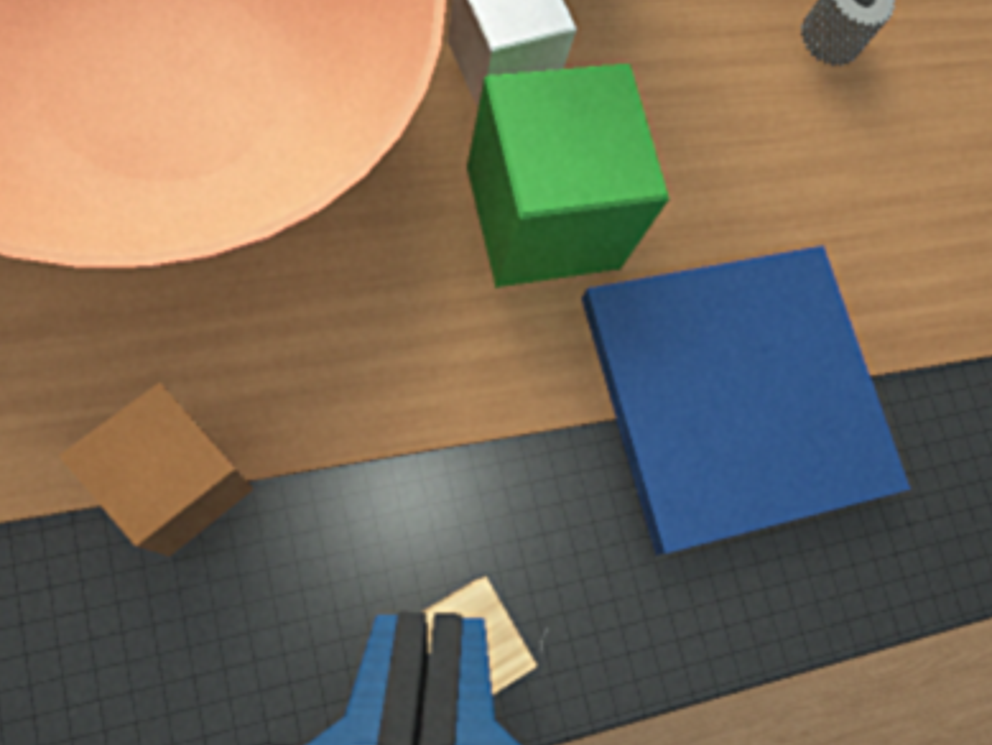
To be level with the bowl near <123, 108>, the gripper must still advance 168 millimetres.
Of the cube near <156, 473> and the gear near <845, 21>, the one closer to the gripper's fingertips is the cube.
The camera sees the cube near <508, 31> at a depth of 235 millimetres.
